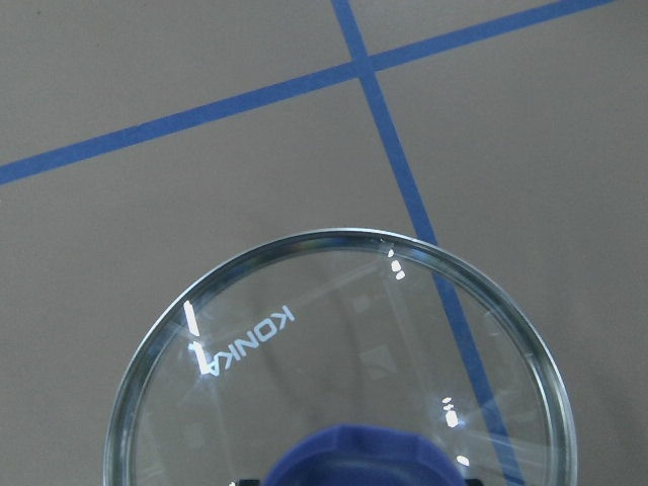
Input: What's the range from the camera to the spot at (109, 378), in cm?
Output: 25.8 cm.
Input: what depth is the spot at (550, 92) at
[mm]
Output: 297 mm.
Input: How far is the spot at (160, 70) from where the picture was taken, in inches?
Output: 10.7 in.
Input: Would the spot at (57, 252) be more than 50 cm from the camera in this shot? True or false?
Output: False.
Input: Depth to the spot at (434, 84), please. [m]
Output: 0.289 m.
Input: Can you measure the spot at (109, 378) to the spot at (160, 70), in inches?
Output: 6.6 in.
